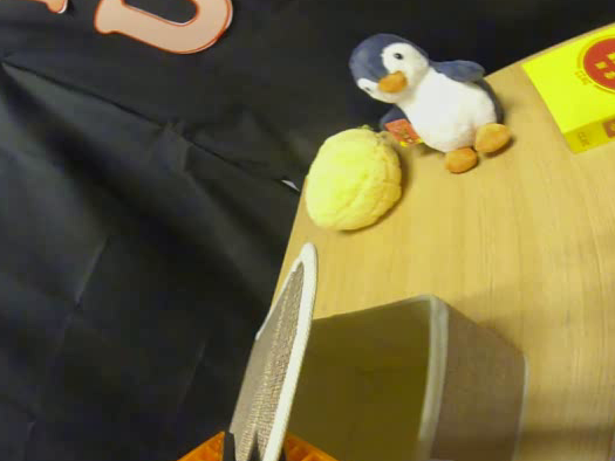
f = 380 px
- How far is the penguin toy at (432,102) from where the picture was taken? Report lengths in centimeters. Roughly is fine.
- 45 centimeters
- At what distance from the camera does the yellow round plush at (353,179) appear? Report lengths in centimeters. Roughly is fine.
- 53 centimeters
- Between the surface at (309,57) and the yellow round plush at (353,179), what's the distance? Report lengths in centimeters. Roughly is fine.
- 40 centimeters
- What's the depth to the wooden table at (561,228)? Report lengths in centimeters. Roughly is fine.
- 34 centimeters
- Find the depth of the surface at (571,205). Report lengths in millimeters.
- 338 millimeters
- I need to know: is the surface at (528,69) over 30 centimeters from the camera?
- yes
